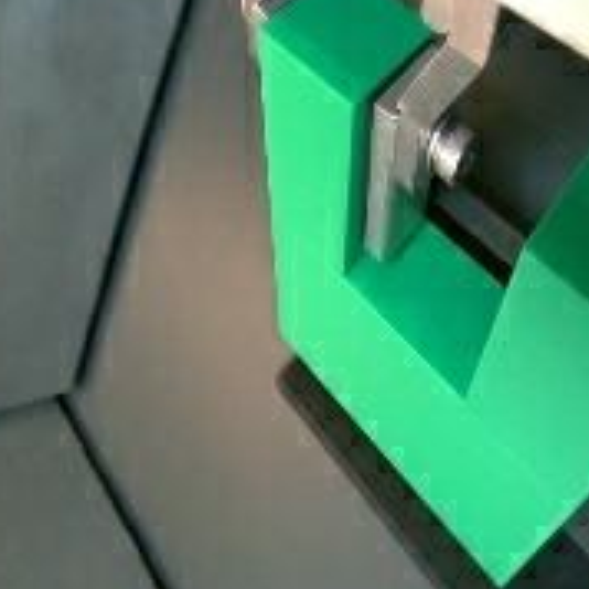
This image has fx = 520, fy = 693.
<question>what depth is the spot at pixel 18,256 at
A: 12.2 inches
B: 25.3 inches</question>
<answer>A</answer>
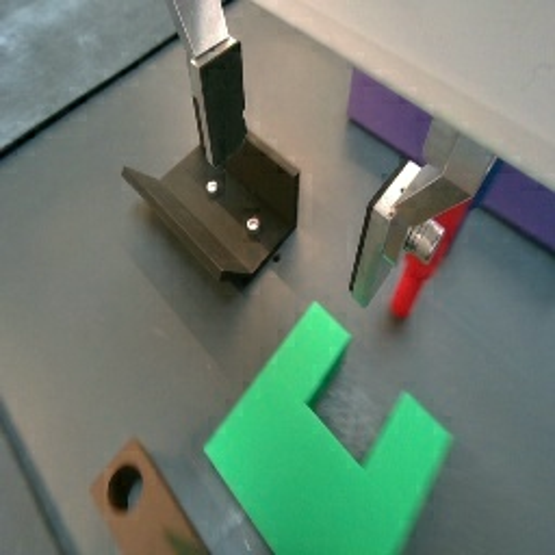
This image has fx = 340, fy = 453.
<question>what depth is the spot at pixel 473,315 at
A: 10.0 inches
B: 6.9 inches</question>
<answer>A</answer>
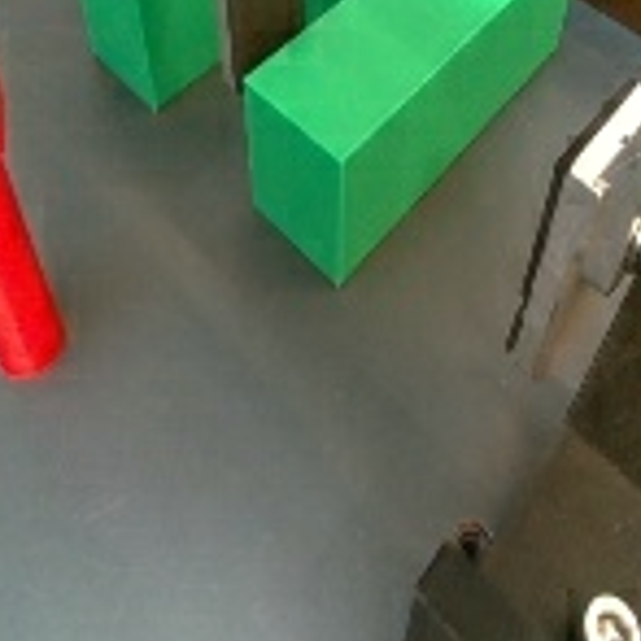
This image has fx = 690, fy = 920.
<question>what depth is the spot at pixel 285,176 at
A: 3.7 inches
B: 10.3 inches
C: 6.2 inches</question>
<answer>C</answer>
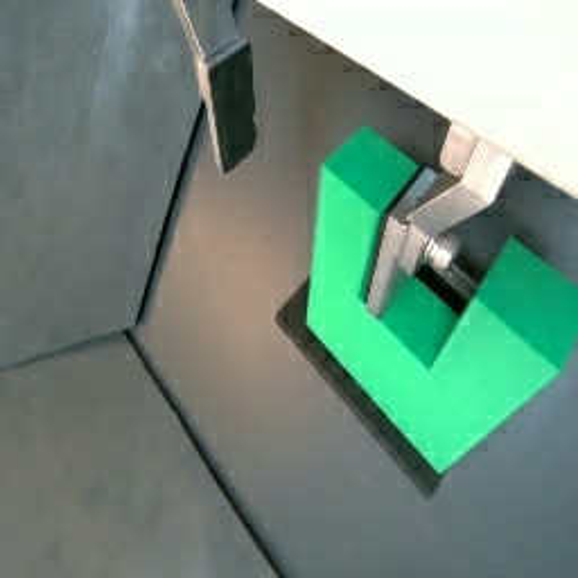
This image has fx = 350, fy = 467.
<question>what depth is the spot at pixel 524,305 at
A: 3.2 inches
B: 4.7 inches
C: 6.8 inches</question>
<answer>B</answer>
